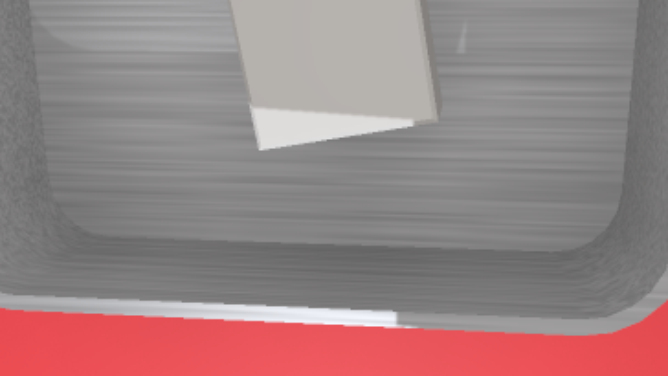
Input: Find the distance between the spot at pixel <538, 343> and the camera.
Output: Roughly 17.7 cm from the viewpoint.
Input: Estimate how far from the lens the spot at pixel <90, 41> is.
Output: 17.7 cm from the camera.
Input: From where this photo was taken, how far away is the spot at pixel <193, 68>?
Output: Roughly 17.4 cm.
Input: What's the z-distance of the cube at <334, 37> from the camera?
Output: 13.3 cm, roughly.
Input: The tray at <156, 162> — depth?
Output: About 18.0 cm from the camera.
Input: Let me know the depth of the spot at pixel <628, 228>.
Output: Around 15.2 cm.
